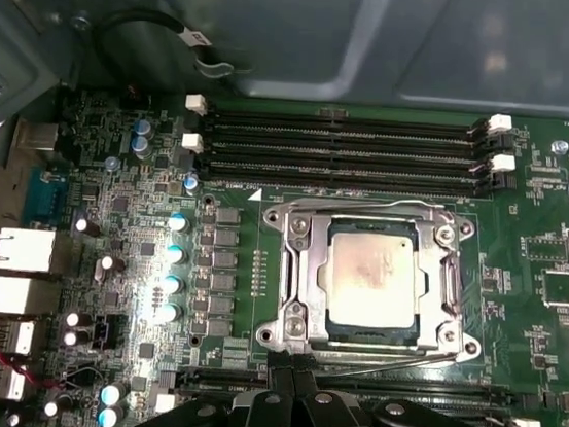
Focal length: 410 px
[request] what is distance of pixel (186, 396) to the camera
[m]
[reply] 0.167 metres
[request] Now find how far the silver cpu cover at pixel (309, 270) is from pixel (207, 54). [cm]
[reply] 10.9 centimetres
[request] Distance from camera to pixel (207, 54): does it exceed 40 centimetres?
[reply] No
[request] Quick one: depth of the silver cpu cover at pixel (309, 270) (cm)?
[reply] 18.7 centimetres
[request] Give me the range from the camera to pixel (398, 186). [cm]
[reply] 20.3 centimetres
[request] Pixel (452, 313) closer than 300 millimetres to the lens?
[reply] Yes
